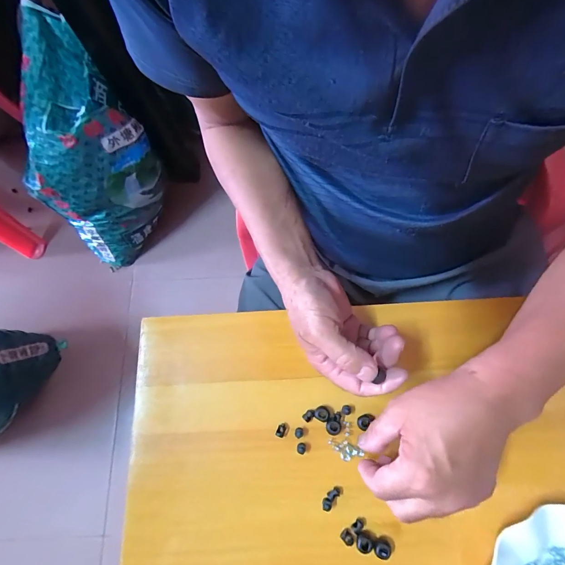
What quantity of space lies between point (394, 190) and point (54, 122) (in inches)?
26.86

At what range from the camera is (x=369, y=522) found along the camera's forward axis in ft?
1.007

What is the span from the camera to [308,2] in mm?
172

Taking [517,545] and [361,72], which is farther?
[517,545]

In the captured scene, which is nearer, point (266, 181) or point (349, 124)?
point (349, 124)

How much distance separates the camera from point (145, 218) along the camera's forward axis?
859 mm

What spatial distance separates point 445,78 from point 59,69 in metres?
0.784

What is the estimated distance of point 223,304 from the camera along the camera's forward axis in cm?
105.4

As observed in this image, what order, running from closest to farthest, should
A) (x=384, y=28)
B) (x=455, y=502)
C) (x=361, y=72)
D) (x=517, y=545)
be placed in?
(x=384, y=28) < (x=361, y=72) < (x=455, y=502) < (x=517, y=545)

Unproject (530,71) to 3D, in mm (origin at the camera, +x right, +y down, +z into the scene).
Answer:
(143, -121, 178)

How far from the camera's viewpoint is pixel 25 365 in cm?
80.6

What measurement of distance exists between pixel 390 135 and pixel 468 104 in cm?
5.2

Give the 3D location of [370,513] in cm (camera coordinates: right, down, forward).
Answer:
(8.5, 22.0, 30.9)

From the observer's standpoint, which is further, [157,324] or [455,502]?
[157,324]

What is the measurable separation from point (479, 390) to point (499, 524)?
0.162 meters

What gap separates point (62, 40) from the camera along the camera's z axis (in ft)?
2.252

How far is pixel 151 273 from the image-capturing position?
0.934 metres

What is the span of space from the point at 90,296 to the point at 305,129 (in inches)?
43.96

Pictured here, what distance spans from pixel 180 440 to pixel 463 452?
0.852 feet

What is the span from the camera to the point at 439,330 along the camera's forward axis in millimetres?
350

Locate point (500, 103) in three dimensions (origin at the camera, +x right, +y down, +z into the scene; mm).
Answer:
(137, -112, 195)

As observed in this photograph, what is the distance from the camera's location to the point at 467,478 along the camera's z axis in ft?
0.747

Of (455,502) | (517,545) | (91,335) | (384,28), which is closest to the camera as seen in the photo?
(384,28)
